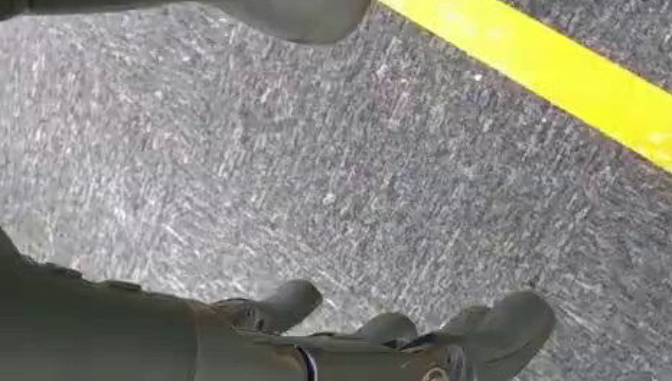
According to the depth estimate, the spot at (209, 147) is 89.5 cm from the camera.
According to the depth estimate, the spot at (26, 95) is 110.4 cm from the camera.
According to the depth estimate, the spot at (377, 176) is 75.8 cm from the camera.
